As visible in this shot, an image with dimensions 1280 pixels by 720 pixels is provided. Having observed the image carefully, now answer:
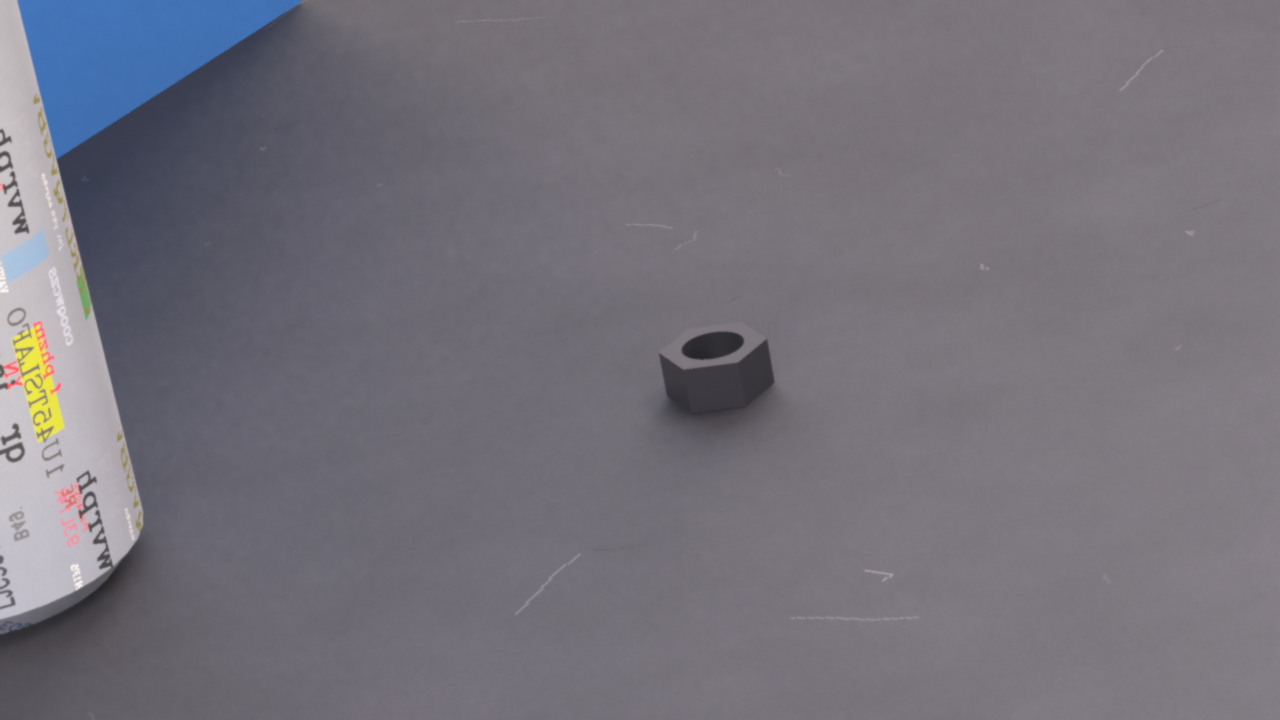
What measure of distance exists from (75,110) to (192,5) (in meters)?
0.05

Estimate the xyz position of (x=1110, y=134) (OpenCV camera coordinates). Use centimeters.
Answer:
(10.5, -5.0, 97.5)

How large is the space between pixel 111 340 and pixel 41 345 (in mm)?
140

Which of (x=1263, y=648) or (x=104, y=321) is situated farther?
(x=104, y=321)

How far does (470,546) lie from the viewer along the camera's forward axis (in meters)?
0.84

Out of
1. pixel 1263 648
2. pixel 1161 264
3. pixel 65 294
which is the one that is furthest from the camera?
pixel 1161 264

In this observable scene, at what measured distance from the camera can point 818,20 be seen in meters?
1.07

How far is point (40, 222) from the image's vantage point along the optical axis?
824 mm

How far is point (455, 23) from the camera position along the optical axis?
3.653 feet

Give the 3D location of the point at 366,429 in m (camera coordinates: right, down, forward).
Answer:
(-0.056, 0.014, 0.902)

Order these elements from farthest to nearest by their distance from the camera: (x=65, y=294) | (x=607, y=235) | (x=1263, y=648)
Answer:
(x=607, y=235) → (x=65, y=294) → (x=1263, y=648)

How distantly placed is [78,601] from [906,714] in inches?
7.16

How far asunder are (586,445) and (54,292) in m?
0.12

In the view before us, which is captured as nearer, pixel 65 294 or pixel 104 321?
pixel 65 294

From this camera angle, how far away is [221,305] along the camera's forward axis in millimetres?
974

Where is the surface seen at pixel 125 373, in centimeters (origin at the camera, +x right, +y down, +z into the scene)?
(-11.1, 0.3, 94.9)

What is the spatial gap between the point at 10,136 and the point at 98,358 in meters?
0.05

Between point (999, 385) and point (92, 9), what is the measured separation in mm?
309

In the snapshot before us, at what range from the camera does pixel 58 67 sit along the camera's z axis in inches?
42.20

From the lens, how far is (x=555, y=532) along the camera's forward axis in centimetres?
84.4

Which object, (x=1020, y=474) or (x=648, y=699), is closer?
(x=648, y=699)

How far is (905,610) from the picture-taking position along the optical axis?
0.79m

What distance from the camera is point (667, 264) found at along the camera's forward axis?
0.95m
